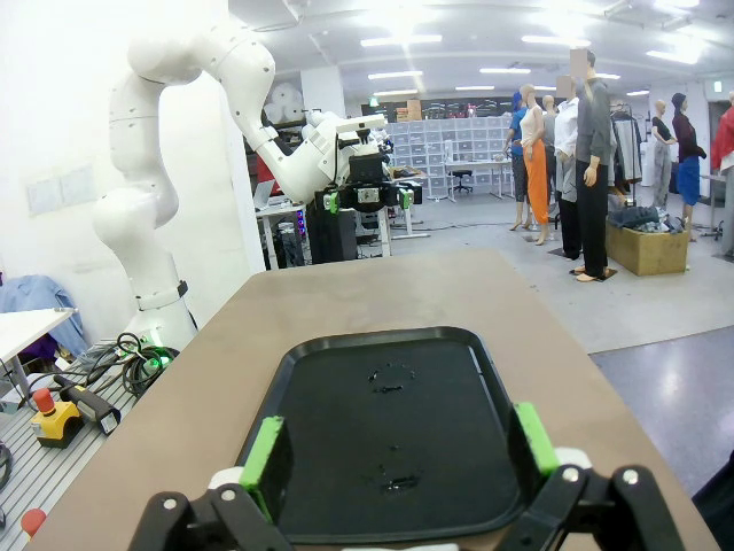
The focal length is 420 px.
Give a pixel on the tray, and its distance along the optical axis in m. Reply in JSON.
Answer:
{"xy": [379, 425], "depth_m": 0.395}

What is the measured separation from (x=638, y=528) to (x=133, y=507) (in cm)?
38.8

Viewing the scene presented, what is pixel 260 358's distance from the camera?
571mm

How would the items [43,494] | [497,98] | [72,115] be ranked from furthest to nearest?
[497,98] > [72,115] > [43,494]

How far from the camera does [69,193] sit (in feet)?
6.11

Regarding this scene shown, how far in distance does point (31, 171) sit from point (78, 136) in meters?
0.44

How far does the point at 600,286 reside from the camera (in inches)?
110.12

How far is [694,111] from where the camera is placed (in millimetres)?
4526

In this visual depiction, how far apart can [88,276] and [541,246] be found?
388.4 centimetres

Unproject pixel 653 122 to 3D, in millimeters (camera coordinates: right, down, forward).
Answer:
(3524, -1996, 3851)

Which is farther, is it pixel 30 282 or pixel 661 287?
pixel 661 287

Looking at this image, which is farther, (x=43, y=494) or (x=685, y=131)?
(x=685, y=131)

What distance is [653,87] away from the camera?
523.7 centimetres

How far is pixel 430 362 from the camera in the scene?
1.624 feet

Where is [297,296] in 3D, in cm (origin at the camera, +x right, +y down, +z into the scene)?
(-11.9, 1.5, 80.2)

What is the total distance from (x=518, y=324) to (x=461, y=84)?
5.64 metres

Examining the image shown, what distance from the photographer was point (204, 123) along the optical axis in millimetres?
1676

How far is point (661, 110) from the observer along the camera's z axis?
371.6 centimetres
